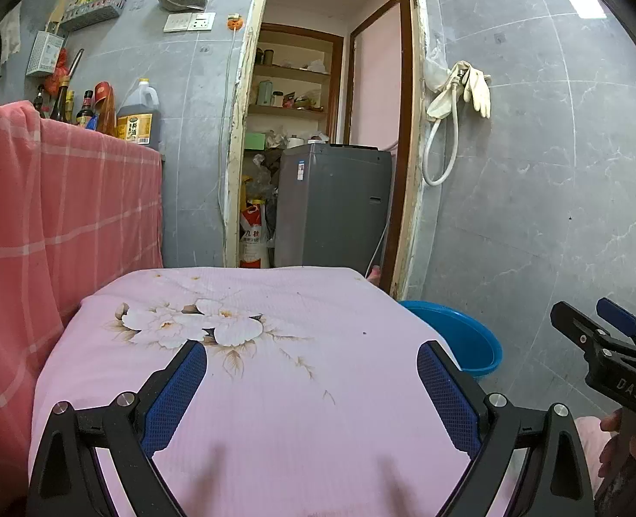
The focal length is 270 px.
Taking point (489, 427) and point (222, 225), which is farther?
point (222, 225)

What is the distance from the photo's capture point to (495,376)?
724 mm

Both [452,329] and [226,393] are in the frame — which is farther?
[452,329]

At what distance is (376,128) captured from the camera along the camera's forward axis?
1.55 metres

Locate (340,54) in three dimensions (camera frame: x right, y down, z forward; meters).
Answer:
(0.208, -1.766, 1.786)

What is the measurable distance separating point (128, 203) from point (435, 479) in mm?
599

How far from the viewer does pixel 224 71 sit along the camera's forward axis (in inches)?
25.76

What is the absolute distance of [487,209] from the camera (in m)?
0.80

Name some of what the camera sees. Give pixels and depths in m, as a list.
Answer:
- grey washing machine (332, 206): 1.312 m
- pink flowered cloth (290, 366): 0.213 m
- oil jug (139, 116): 0.542 m

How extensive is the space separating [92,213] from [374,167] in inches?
51.36

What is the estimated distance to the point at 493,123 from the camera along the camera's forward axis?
0.71 metres

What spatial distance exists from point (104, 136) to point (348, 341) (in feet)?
1.45

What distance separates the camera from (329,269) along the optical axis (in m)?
0.50

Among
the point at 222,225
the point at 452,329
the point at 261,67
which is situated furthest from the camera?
the point at 261,67

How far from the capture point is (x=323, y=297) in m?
0.36

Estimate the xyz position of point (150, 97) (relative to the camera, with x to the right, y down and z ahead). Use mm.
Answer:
(-488, -486, 558)

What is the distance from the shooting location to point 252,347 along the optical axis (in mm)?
231

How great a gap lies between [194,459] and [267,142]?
6.624ft
